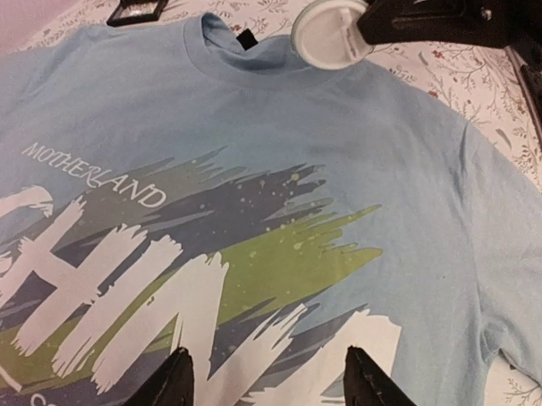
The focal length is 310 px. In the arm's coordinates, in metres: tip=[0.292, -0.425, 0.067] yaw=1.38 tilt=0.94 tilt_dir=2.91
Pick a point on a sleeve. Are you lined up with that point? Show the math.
Sleeve: pixel (512, 218)
Where the gripper would land, going straight down: (262, 361)
Error right in the image ≈ 0.206 m
Error up in the image ≈ 0.088 m
Image right, in the arm's axes = (cos(yaw), sin(yaw)) = (cos(1.38), sin(1.38)) = (0.190, 0.982)
Image up, in the arm's axes = (-sin(yaw), cos(yaw)) = (-0.982, 0.190)
Move = error right × image right + error up × image up = 0.206 × (0.190, 0.982) + 0.088 × (-0.982, 0.190) = (-0.047, 0.219) m
New position = tip + move = (0.292, -0.425) + (-0.047, 0.219) = (0.245, -0.206) m
Distance to move = √((-0.047)² + 0.219²) = 0.224 m
Lined up (within 0.02 m)? 0.224 ≥ 0.02, so no
